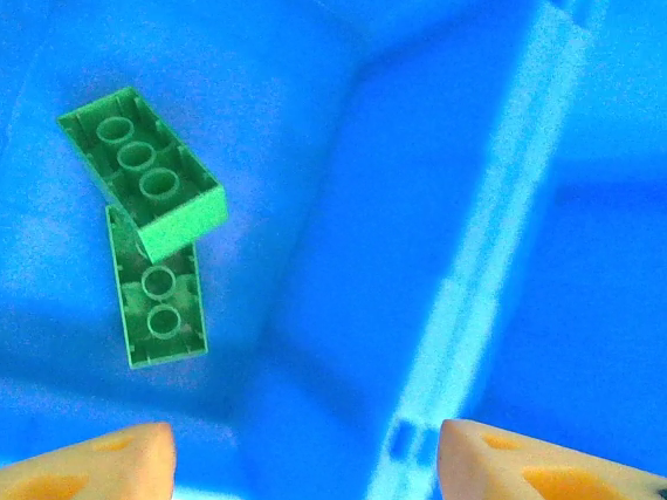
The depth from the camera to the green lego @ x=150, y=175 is 6 inches.
